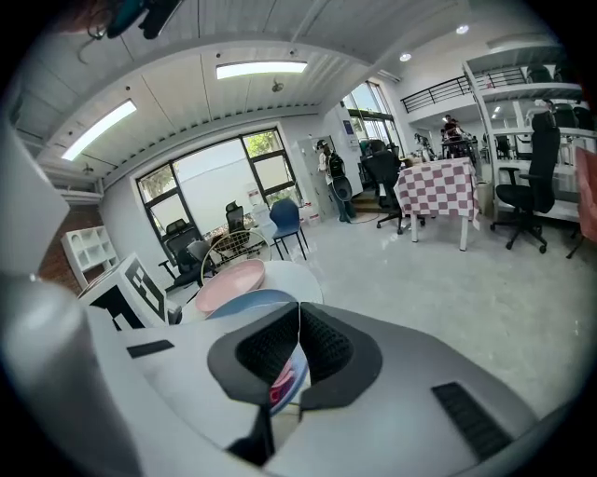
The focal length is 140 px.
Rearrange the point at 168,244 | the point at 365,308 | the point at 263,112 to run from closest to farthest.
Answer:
1. the point at 365,308
2. the point at 168,244
3. the point at 263,112

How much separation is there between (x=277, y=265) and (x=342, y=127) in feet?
13.88

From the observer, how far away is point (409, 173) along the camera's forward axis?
40.04 inches

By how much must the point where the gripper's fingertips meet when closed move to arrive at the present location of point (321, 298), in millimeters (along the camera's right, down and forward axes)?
(51, 81, 166)

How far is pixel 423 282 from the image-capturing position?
2.698ft

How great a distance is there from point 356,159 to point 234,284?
4154 millimetres

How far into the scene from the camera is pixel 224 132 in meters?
2.28

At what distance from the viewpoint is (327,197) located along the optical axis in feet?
9.49

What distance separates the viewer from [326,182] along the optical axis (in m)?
2.83

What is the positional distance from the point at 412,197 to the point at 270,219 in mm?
2245

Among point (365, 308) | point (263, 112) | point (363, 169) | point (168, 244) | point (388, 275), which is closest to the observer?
point (365, 308)

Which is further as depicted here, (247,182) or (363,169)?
(363,169)

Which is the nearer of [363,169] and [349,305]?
[349,305]

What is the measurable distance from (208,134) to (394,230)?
3.61 metres

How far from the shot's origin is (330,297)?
1.10 meters

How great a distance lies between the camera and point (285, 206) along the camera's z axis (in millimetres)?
1922

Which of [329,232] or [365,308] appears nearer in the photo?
[365,308]

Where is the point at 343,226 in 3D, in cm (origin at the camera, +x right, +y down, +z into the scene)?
(73.6, -10.9, 229.3)

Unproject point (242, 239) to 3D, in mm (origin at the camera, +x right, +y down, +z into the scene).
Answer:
(-1053, 120, 2466)

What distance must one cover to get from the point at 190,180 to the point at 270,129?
2.13 meters

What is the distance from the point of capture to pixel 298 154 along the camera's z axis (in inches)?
104.26

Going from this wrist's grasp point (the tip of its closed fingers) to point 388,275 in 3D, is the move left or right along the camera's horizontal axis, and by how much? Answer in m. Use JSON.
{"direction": "right", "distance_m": 0.756}

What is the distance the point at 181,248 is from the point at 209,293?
1.91 meters

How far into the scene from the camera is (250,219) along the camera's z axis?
301.3cm

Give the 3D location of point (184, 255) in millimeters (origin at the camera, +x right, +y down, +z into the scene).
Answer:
(-1635, 318, 1660)

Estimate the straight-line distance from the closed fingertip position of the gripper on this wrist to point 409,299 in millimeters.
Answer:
1093

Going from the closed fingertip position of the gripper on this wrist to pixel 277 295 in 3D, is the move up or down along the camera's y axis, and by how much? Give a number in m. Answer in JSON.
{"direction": "down", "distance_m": 0.072}
